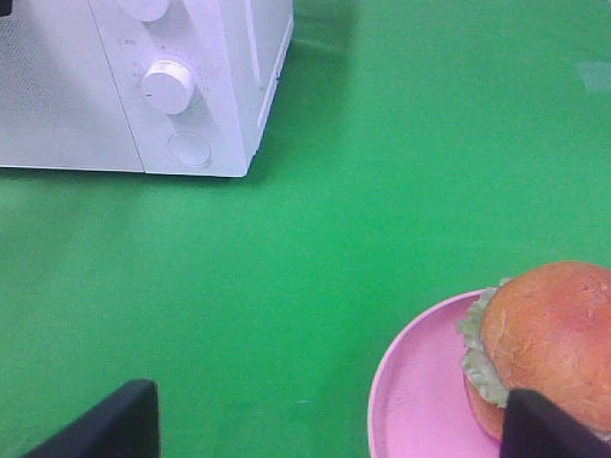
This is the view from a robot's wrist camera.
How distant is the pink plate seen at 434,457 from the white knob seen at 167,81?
12.4 in

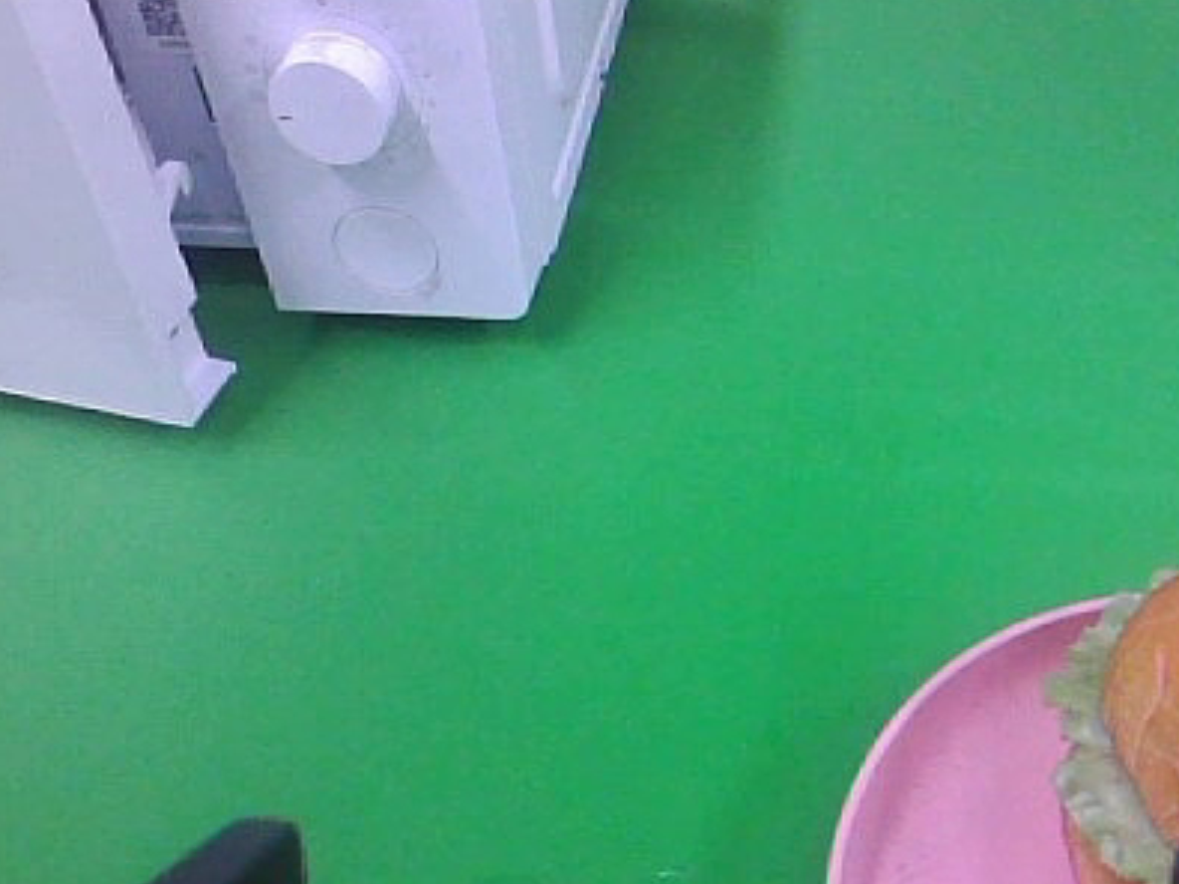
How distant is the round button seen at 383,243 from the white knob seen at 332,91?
2.6 in

